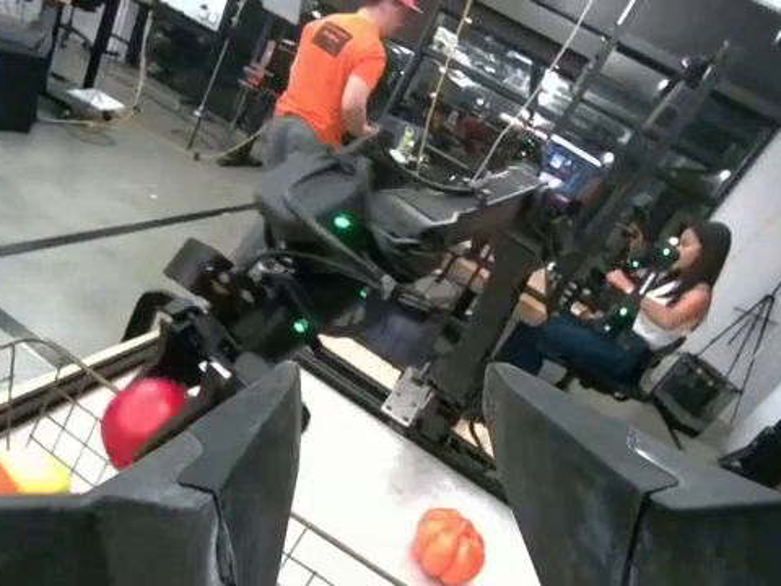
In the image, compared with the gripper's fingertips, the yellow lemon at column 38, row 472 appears lower.
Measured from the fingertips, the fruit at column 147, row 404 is 29.4 cm away.
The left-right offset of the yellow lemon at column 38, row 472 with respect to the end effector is 26.6 cm to the left.
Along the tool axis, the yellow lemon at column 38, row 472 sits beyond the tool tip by 26.1 cm.
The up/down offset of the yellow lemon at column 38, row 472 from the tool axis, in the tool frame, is 22.9 cm down.
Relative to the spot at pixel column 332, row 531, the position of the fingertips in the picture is higher.
